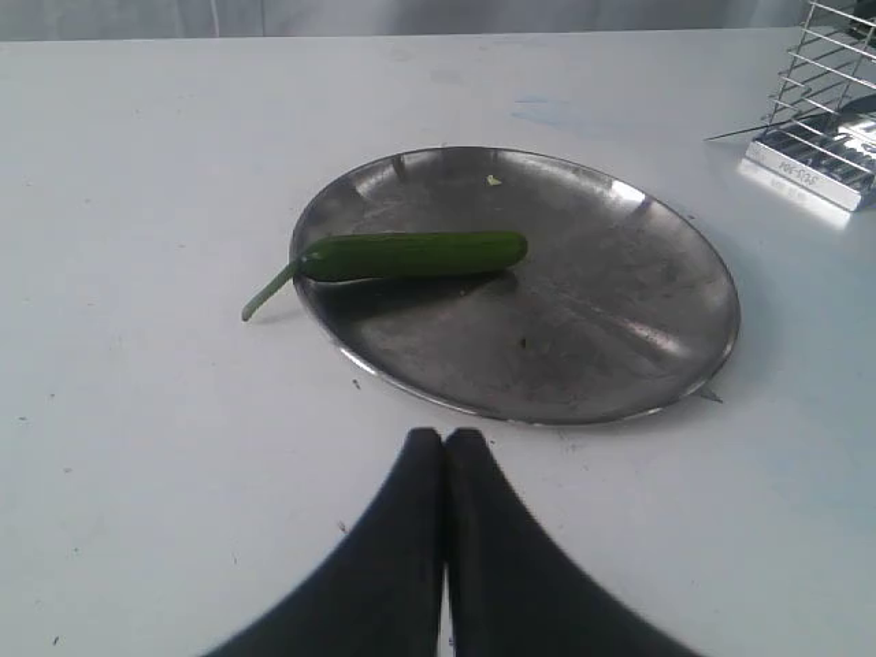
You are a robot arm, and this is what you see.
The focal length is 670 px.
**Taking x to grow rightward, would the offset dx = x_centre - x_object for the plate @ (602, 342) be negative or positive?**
negative

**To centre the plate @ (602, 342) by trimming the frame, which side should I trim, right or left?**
left

